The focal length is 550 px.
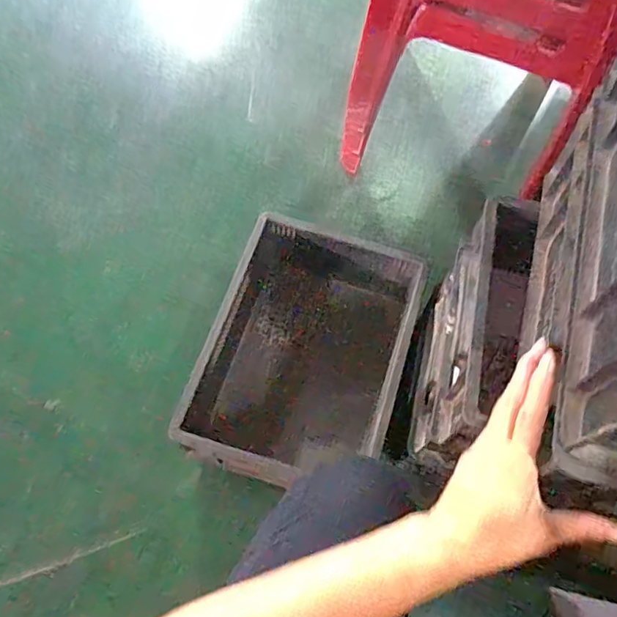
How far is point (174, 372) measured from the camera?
2.797 ft

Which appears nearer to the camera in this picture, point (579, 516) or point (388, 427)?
point (579, 516)

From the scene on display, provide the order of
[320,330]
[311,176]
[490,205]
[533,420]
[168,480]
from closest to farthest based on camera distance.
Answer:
1. [533,420]
2. [490,205]
3. [168,480]
4. [320,330]
5. [311,176]

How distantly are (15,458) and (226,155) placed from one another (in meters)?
0.577

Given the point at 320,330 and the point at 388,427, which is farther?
the point at 320,330

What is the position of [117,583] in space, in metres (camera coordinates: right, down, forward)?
(-0.250, 0.361, 0.712)

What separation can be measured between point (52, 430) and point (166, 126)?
0.548 meters

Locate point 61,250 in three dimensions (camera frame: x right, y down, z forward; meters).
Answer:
(-0.390, -0.091, 0.886)

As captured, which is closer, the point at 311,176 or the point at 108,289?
the point at 108,289

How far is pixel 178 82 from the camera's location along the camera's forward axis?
1.094m

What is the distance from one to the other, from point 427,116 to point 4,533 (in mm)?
963

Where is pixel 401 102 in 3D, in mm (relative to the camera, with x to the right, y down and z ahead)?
(179, -391, 1057)

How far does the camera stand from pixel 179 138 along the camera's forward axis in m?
0.972

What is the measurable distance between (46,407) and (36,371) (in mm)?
54

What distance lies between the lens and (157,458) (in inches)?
29.65

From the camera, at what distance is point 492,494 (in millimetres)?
352

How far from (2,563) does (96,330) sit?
13.27 inches

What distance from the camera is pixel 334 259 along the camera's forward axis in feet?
2.721

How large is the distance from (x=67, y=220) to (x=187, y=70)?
1.384 feet

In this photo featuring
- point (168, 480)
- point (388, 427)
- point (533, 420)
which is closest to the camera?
point (533, 420)

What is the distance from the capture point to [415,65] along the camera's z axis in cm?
111.0

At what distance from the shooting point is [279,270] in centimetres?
81.6

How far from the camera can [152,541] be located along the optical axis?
0.727 metres
